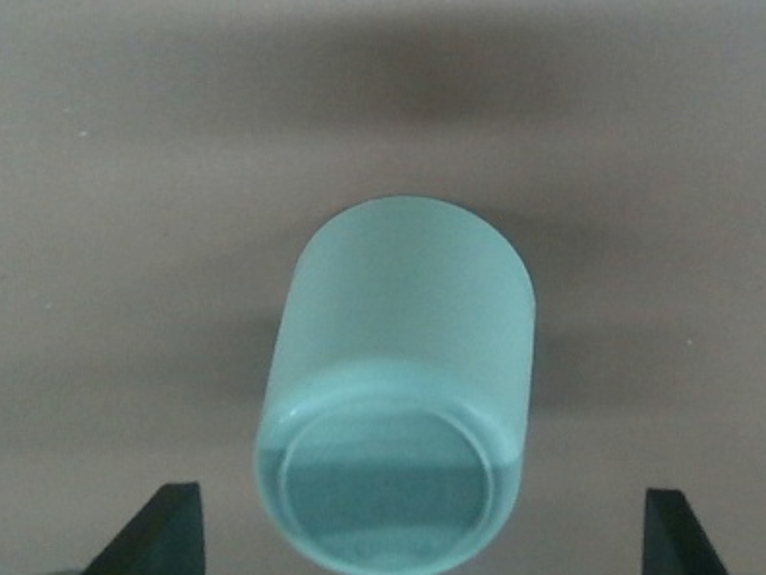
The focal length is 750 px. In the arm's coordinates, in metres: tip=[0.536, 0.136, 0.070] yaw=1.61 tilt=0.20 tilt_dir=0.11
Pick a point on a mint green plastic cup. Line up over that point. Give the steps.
Mint green plastic cup: pixel (391, 434)
Spot straight below the gripper: (431, 506)
Error right in the image ≈ -0.007 m
Error up in the image ≈ 0.023 m
Image right, in the arm's axes = (cos(yaw), sin(yaw)) = (cos(1.61), sin(1.61)) = (-0.039, 0.999)
Image up, in the arm's axes = (-sin(yaw), cos(yaw)) = (-0.999, -0.039)
Move = error right × image right + error up × image up = -0.007 × (-0.039, 0.999) + 0.023 × (-0.999, -0.039) = (-0.023, -0.008) m
Goal = tip + move = (0.536, 0.136) + (-0.023, -0.008) = (0.513, 0.128) m
Length of the move = √((-0.023)² + (-0.008)²) = 0.024 m
Lined up to begin with (within 0.02 m)? 0.024 ≥ 0.02, so no
